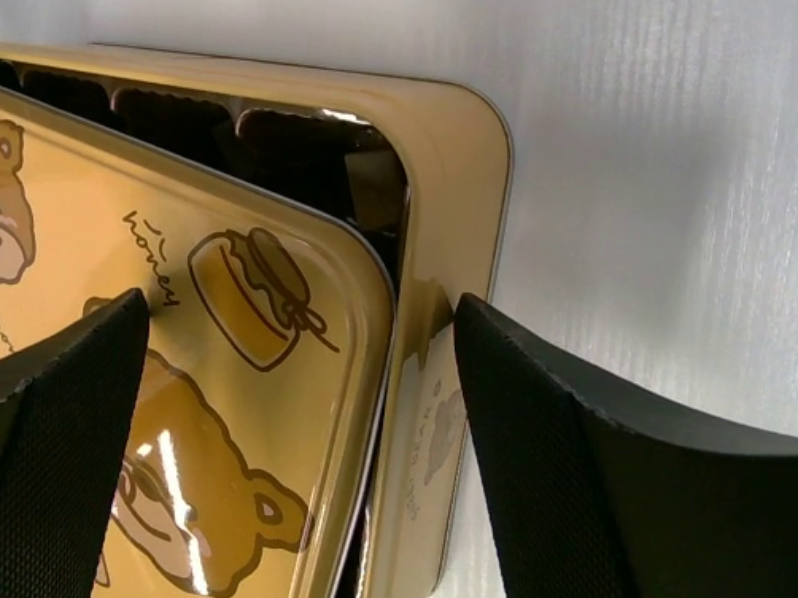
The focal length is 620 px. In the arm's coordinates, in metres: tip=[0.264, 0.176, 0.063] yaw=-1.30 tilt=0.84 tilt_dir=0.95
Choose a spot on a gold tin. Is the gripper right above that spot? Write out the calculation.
Gold tin: at (102, 217)
Spot straight below the gripper: (299, 311)
Offset right in the image ≈ -0.043 m
Offset up in the image ≈ 0.021 m
Image right, in the arm's axes = (cos(yaw), sin(yaw)) = (cos(-1.30), sin(-1.30)) = (0.267, -0.964)
Image up, in the arm's axes = (-sin(yaw), cos(yaw)) = (0.964, 0.267)
Move = offset right · image right + offset up · image up = -0.043 · (0.267, -0.964) + 0.021 · (0.964, 0.267) = (0.009, 0.047) m
Goal = tip + move = (0.264, 0.176) + (0.009, 0.047) = (0.273, 0.223) m
Distance to move = √(0.009² + 0.047²) = 0.048 m
Lined up (within 0.02 m)? 0.048 ≥ 0.02, so no
